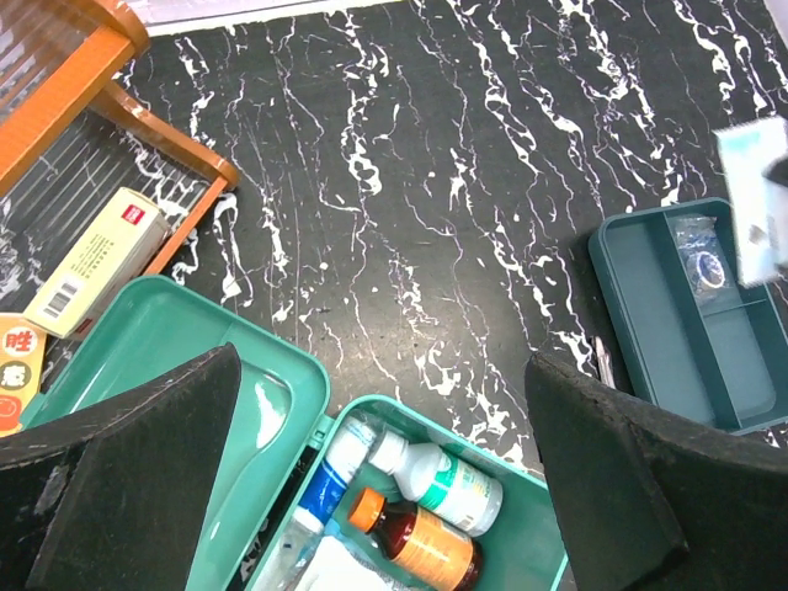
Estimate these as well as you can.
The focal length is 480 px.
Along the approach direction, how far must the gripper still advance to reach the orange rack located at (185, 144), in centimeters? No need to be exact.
26 centimeters
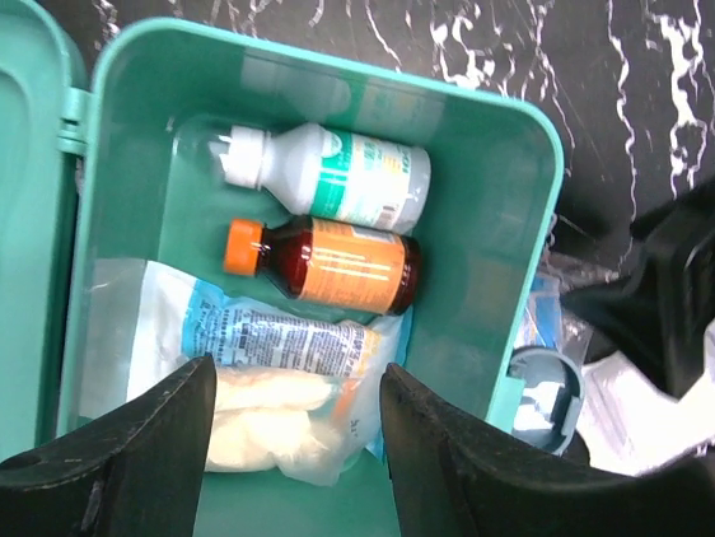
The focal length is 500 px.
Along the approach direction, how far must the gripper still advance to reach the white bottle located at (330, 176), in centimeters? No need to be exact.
12 centimeters
